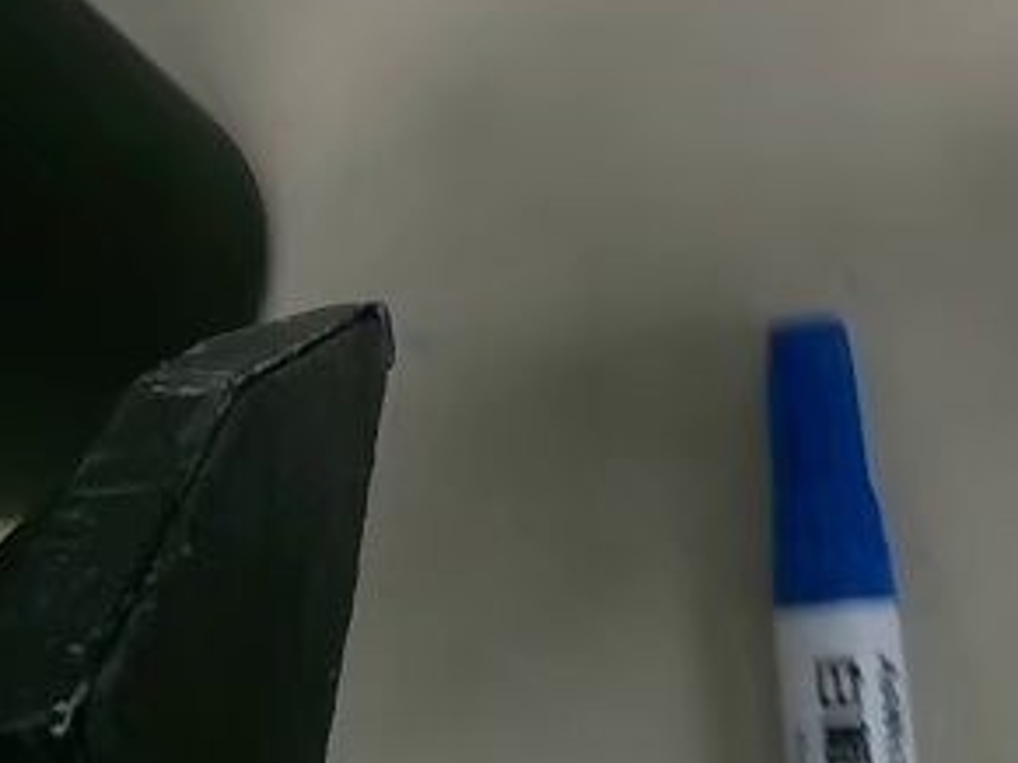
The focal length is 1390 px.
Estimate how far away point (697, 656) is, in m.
0.166
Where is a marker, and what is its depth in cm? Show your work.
Position in the image: (844, 694)
Edges: (777, 650), (902, 635)
Span in pixels = √((902 − 777)² + (650 − 635)²) = 126 px
Real span ≈ 1.4 cm
Distance from the camera = focal length × real span ÷ span in pixels = 1390 × 1.4 ÷ 126 = 15.4 cm
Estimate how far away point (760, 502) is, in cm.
17.3
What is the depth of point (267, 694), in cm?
7.4
